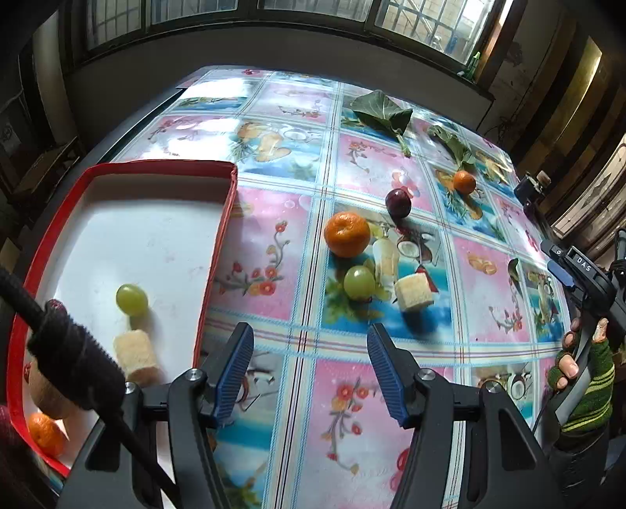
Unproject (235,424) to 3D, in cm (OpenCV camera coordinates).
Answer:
(-4.9, 10.3, 12.6)

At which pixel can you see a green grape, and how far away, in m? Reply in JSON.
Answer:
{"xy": [132, 299], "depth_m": 0.132}

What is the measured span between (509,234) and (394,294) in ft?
0.886

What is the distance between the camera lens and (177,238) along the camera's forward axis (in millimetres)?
182

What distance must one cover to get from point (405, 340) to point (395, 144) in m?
0.298

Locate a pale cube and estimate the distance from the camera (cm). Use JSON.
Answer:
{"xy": [414, 291], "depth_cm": 17.2}

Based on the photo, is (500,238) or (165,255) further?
(500,238)

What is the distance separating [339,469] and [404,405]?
0.355ft

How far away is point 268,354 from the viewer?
0.508ft

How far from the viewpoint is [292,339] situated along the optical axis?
0.163 meters

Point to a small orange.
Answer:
(45, 432)

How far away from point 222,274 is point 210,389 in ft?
0.392

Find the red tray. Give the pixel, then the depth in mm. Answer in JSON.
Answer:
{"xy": [219, 242], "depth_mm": 156}

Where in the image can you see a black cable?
(74,352)

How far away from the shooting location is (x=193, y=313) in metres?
0.156

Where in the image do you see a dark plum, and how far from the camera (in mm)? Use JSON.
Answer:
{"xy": [398, 203], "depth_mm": 223}

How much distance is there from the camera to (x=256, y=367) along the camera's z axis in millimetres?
149

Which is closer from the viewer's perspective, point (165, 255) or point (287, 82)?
point (165, 255)

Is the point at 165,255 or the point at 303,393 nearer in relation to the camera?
the point at 303,393

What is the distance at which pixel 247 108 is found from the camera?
0.317 m

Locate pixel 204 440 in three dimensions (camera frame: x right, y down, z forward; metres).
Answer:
(-0.029, 0.048, 0.049)

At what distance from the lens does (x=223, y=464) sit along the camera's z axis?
0.109 metres

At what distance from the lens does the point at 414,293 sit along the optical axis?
0.171 m
